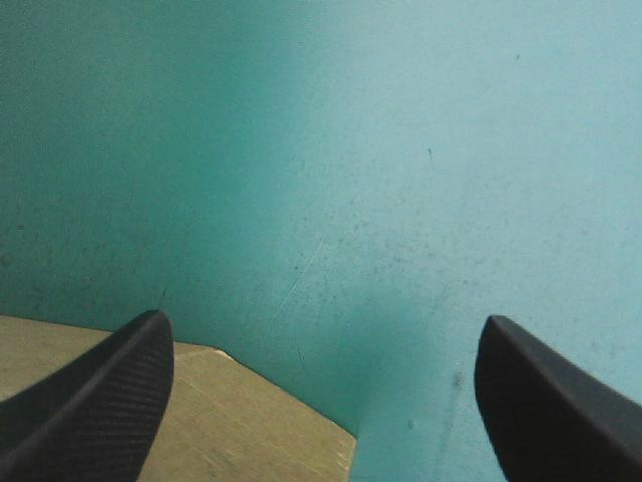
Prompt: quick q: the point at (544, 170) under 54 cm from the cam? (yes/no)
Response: Yes

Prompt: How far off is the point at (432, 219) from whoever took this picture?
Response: 32.0 cm

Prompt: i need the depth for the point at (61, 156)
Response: 35.5 cm

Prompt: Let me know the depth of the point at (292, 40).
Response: 35.6 cm

